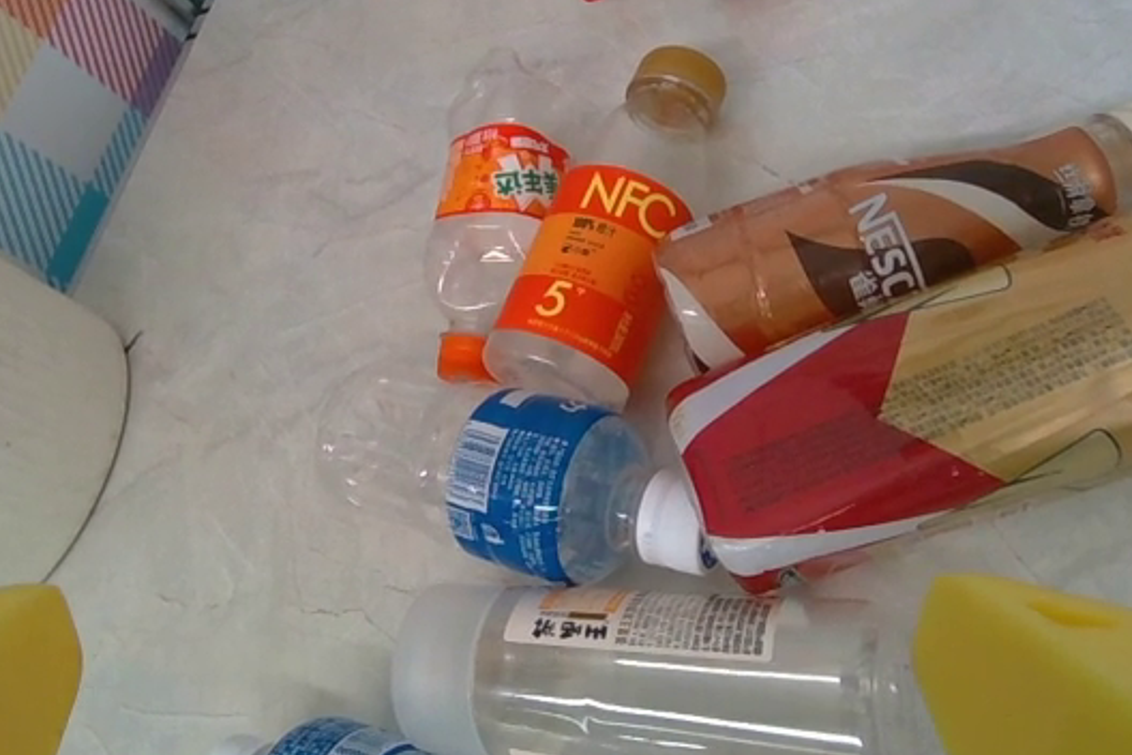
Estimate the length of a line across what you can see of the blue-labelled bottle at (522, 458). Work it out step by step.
Actual span ≈ 6.0 cm
Endpoints: (499, 566), (536, 396)
Span in pixels = sqrt((536 - 499)^2 + (566 - 396)^2) = 174 px
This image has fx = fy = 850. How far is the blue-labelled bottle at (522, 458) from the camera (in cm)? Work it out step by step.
Depth = focal length * actual span / span in pixels = 850 * 6.0 / 174 = 29.3 cm
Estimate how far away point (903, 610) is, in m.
0.258
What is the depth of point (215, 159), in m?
0.609
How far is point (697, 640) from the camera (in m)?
0.234
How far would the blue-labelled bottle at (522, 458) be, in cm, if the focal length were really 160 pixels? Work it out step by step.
Depth = focal length * actual span / span in pixels = 160 * 6.0 / 174 = 5.5 cm
